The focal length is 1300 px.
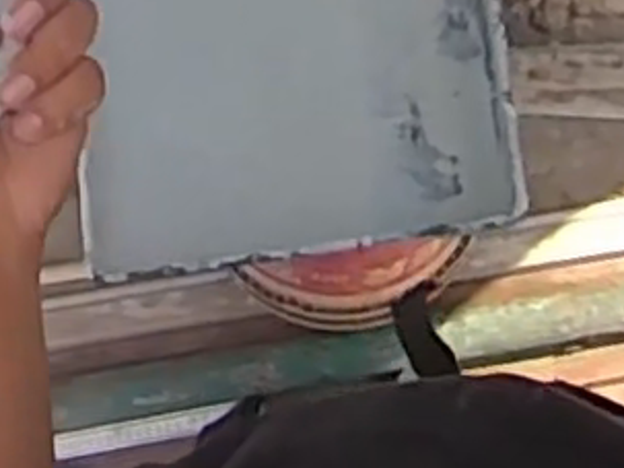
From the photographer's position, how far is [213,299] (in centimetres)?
159.0

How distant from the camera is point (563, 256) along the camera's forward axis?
1.580 m

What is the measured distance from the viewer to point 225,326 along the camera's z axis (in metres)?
1.567

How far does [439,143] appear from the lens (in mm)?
1117

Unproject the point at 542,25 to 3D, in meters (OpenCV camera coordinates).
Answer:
(0.280, -0.253, 1.642)

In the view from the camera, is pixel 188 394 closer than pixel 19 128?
No

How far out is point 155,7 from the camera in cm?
112.7

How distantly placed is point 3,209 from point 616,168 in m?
1.270

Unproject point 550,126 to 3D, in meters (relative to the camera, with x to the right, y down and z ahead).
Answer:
(0.289, -0.129, 1.625)

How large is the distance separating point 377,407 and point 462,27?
2.056 feet

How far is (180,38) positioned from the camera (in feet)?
3.699

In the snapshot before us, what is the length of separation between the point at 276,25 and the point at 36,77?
2.190 ft

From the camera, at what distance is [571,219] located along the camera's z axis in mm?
1595

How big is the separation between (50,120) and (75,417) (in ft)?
3.601

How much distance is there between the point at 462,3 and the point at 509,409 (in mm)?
652

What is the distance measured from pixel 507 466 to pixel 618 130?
1.213 m

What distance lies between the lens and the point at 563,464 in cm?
47.0

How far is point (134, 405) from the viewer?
5.024ft

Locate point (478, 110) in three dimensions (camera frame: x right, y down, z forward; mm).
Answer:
(140, -103, 1124)
